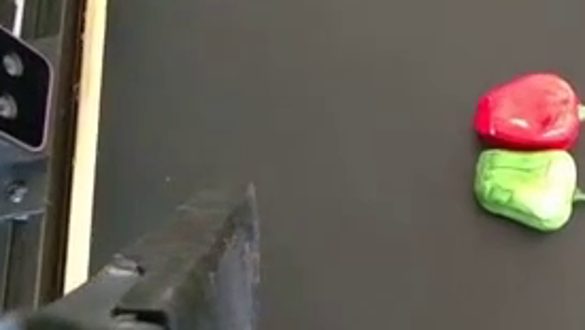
- Looking at this photo, what's the depth of the spot at pixel (377, 141)? No need to be exact.
- 276 mm
- Compare the depth of the spot at pixel (184, 326) and the spot at pixel (571, 207). Which is farther?
- the spot at pixel (571, 207)
- For this image, determine the depth of the spot at pixel (152, 271). No need to be exact.
- 79 mm
- Determine whether the spot at pixel (381, 243) is positioned at a distance of less than 600 mm from the camera. Yes or no?
- yes
